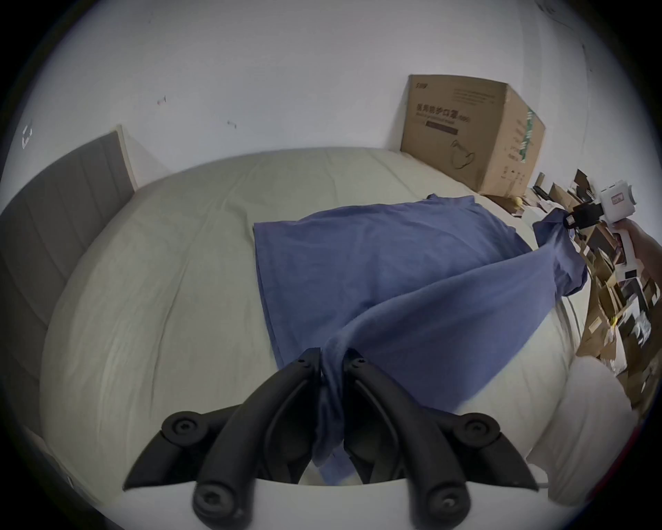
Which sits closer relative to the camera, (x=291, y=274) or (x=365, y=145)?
(x=291, y=274)

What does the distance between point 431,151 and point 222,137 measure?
101.7 cm

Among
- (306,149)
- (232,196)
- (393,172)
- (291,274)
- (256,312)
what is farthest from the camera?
(306,149)

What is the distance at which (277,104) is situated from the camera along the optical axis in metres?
0.676

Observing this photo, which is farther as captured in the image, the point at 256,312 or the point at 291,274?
the point at 291,274

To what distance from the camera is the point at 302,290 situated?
9.23 inches

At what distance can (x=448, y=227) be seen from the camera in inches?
14.12

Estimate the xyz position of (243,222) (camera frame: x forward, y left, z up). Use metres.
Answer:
(0.349, 0.170, 0.085)

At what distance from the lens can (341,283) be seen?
0.242 meters

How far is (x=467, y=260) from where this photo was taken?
0.932ft

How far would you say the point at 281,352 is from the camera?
17.9 cm

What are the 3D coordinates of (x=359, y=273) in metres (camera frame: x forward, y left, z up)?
(0.256, -0.038, -0.010)

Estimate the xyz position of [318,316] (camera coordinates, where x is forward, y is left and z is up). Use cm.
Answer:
(20.9, 1.4, -5.5)

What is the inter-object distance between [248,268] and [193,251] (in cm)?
12.5

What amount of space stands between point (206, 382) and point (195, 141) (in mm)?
1001

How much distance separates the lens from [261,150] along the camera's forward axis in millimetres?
811

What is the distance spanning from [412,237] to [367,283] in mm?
143

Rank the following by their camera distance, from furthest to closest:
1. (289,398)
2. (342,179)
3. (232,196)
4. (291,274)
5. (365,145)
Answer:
(365,145)
(342,179)
(232,196)
(291,274)
(289,398)

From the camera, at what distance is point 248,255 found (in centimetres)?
28.2

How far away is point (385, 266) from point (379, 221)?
0.119 m

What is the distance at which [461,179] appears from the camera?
0.673 m

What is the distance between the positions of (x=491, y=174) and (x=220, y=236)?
3.050ft

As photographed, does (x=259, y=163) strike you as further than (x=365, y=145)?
No
